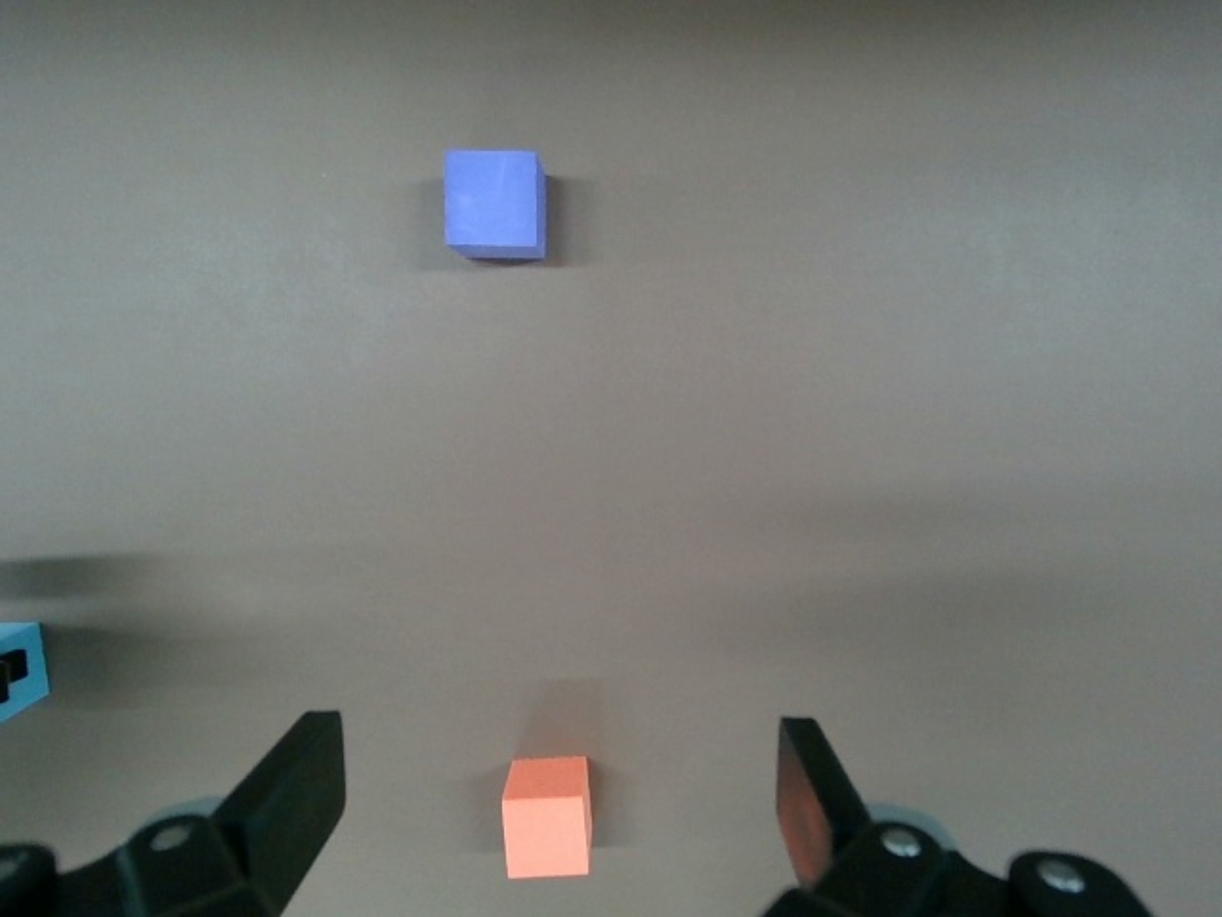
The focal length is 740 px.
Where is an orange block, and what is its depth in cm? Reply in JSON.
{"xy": [545, 816], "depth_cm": 54.1}
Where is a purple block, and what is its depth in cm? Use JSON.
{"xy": [497, 203], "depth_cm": 47.5}
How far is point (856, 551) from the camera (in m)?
0.570
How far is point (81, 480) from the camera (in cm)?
56.0
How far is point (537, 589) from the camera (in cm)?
57.3
